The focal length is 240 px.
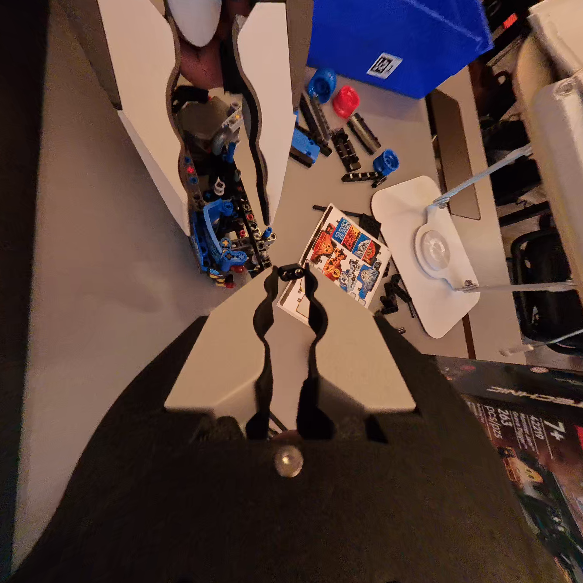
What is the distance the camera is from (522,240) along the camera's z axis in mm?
1100

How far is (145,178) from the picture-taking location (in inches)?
8.37

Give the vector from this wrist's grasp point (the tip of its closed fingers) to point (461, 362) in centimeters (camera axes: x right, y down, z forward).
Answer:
(19.1, 9.5, 12.4)

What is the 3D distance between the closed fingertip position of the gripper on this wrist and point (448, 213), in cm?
38.1

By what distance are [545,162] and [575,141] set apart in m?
0.026

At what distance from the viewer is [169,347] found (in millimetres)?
80

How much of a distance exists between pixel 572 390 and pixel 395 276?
0.184m

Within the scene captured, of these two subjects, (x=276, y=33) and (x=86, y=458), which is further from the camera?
(x=276, y=33)

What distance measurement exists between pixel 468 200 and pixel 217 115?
0.460 m

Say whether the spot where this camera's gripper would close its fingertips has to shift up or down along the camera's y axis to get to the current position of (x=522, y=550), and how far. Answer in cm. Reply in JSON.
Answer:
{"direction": "down", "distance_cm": 5.9}

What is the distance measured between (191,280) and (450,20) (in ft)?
1.795

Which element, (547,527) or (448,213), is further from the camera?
(448,213)

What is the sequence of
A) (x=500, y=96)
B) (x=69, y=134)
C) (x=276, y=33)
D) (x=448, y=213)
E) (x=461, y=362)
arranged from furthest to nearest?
(x=500, y=96), (x=448, y=213), (x=461, y=362), (x=69, y=134), (x=276, y=33)

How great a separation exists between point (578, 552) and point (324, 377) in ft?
0.891

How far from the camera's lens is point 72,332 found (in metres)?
0.175

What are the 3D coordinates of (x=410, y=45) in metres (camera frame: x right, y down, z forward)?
(0.154, -0.319, 0.316)

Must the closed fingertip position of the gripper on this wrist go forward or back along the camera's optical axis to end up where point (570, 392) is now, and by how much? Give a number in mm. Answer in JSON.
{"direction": "forward", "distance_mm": 29}

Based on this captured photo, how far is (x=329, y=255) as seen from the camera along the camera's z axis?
0.948 feet

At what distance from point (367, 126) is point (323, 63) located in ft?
0.320

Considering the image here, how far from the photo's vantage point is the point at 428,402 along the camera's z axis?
65 mm

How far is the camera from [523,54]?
0.218m

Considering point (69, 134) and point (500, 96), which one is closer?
point (69, 134)

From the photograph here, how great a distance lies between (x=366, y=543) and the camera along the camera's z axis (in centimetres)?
4.0

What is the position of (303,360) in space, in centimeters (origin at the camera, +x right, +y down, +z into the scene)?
(1.3, 7.1, 25.3)

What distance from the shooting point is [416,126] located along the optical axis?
412 mm

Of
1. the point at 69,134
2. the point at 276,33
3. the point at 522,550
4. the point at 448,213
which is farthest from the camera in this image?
the point at 448,213

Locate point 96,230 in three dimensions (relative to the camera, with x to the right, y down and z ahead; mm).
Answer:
(-152, -48, 191)
